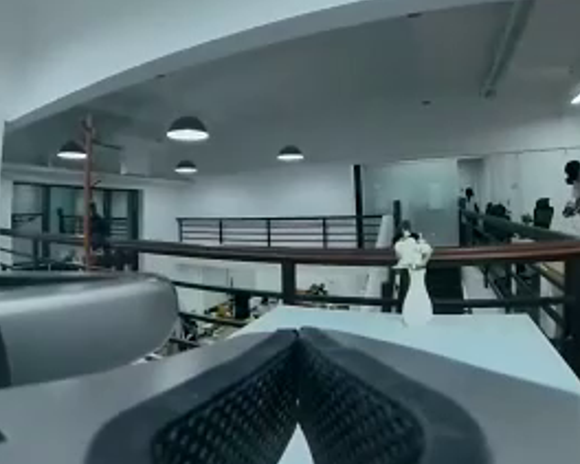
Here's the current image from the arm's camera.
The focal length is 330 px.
Input: Determine whether the point at x=429, y=27 is positioned at a distance of less than 1.5 m from the camera. (Y/N)
Output: N
Input: Tell me how far it is between the point at x=170, y=49 and the point at x=532, y=352.
Output: 2.26 m
Input: For this image, is the camera closer to the point at x=80, y=45 or not, when compared with the point at x=519, y=36? (Y/N)
Output: Y
Input: how about the point at x=409, y=23, is it farther than 2 m from the camera
(Y/N)
Output: Y
Input: Estimate the distance from the camera to the point at x=170, y=49.
Output: 1.78 m
Input: ok so the point at x=95, y=53 and the point at x=532, y=352, which one is further away from the camera in this shot
Output: the point at x=95, y=53
Input: Give me the direct distance from the point at x=519, y=36 to the point at x=80, y=45.
Output: 5.10 m
Input: How far is it from the point at x=429, y=27 over to the point at x=409, y=23?
Output: 0.32 m
